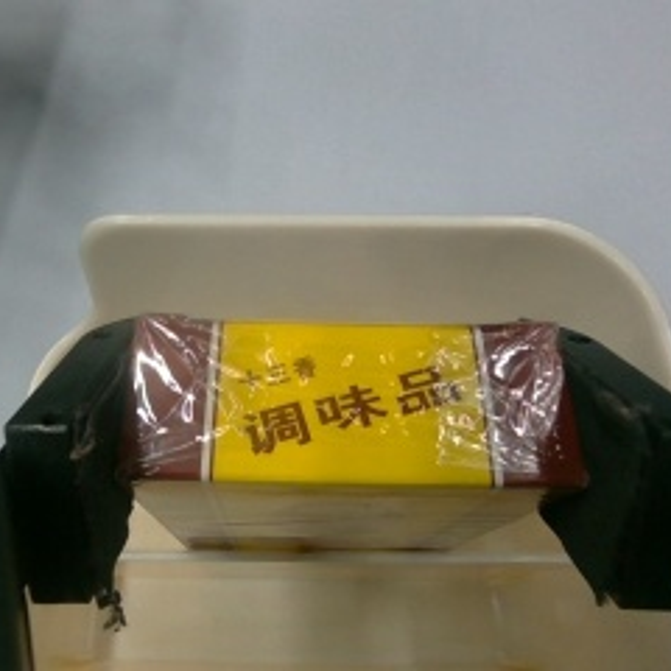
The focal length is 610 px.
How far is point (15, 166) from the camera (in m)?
0.26
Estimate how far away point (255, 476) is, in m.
0.06
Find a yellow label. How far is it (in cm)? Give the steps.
Position in the image: (348, 401)
Endpoints: (217, 402), (480, 406)
Span in pixels = √((480 - 217)² + (406 - 402)²) = 263 px
Physical span ≈ 3.0 cm
Distance from the camera = focal length × physical span / span in pixels = 610 × 3.0 / 263 = 7.0 cm
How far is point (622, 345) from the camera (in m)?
0.13
